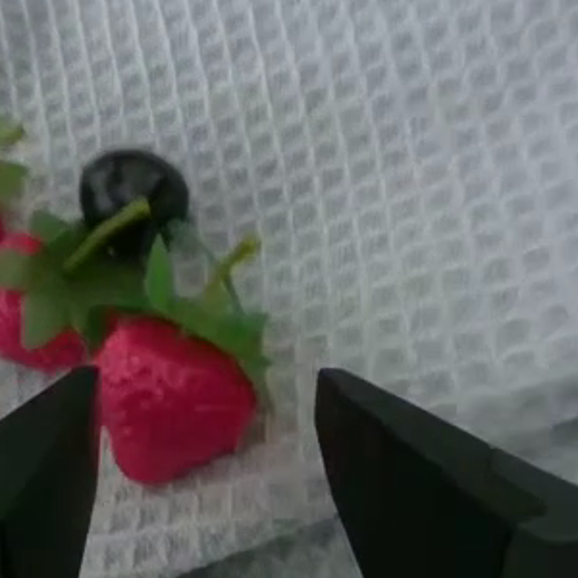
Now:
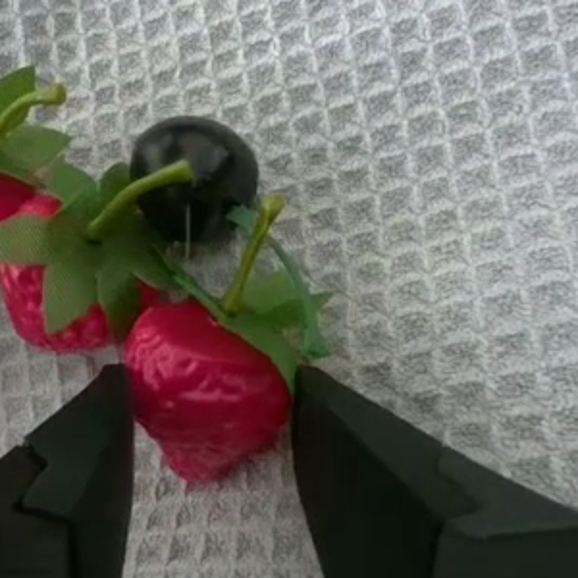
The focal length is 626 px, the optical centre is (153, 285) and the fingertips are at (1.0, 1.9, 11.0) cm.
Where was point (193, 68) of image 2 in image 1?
[134, 104]
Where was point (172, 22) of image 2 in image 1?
[116, 63]
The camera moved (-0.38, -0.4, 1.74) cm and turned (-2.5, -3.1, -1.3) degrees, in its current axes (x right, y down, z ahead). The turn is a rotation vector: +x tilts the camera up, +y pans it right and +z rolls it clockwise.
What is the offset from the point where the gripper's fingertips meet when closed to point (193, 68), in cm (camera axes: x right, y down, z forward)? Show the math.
Match in image 1: (134, 104)
Lens distortion: small
With the camera's turn undone = (134, 104) rotated by (2.5, 3.1, 1.3) degrees = (172, 74)
Disparity in x = 172 - 193 = -21 px
Pixels from centre = 172 - 153 = 19 px
Depth = (focal length × move right - pixels from centre × move ahead) / disparity = (626 × (-0.38) - 19 × 1.74) / (-21) = (-237.88 - 33.06) / (-21) = -270.94 / (-21) = 12.9 cm
Right of the camera = (x - centre x) × depth / focal length = (193 - 153) × 12.9 / 626 = 0.8 cm
Down from the camera = (y - centre y) × depth / focal length = (68 - 285) × 12.9 / 626 = -4.5 cm
From the fingertips = (right, down, depth) - fingertips = (0.8, -4.5, 12.9) - (1.0, 1.9, 11.0) = (-0.2, -6.4, 1.9) cm
Is that point where the fingertips would close? no
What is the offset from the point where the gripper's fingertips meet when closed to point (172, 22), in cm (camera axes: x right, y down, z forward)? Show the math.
Match in image 1: (116, 63)
Lens distortion: small
With the camera's turn undone = (116, 63) rotated by (2.5, 3.1, 1.3) degrees = (155, 32)
Disparity in x = 155 - 172 = -17 px
Pixels from centre = 155 - 153 = 2 px
Depth = (focal length × move right - pixels from centre × move ahead) / disparity = (626 × (-0.38) - 2 × 1.74) / (-17) = (-237.88 - 3.48) / (-17) = -241.36 / (-17) = 14.2 cm
Right of the camera = (x - centre x) × depth / focal length = (172 - 153) × 14.2 / 626 = 0.4 cm
Down from the camera = (y - centre y) × depth / focal length = (22 - 285) × 14.2 / 626 = -6.0 cm
From the fingertips = (right, down, depth) - fingertips = (0.4, -6.0, 14.2) - (1.0, 1.9, 11.0) = (-0.6, -7.9, 3.2) cm
Is that point where the fingertips would close? no
